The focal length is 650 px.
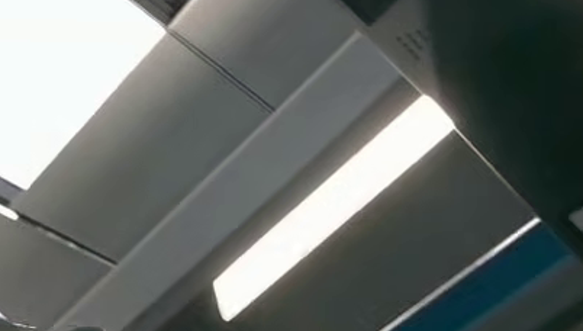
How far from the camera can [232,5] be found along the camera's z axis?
287.9 cm

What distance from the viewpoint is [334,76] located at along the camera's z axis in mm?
3007

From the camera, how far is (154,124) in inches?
121.94

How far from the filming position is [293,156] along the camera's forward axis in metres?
3.206

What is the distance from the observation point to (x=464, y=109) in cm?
56.0

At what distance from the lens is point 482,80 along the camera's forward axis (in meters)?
0.553

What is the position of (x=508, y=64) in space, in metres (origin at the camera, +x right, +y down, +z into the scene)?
(0.166, -0.078, 0.542)

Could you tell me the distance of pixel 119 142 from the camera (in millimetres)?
3107

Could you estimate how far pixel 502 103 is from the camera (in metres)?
0.543

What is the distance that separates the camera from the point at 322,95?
10.018ft

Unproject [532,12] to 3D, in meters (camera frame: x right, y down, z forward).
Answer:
(0.180, -0.116, 0.533)
